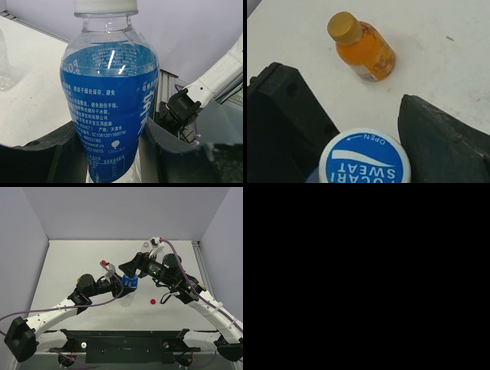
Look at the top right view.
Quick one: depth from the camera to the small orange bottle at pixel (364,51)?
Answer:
Close to 55.1 cm.
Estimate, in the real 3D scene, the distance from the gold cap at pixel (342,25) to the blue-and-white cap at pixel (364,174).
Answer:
41.3 cm
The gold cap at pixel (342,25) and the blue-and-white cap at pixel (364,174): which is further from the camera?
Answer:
The gold cap is farther.
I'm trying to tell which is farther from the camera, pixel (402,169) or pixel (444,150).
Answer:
The more distant is pixel (402,169).
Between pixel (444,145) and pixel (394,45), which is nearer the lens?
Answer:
Pixel (444,145).
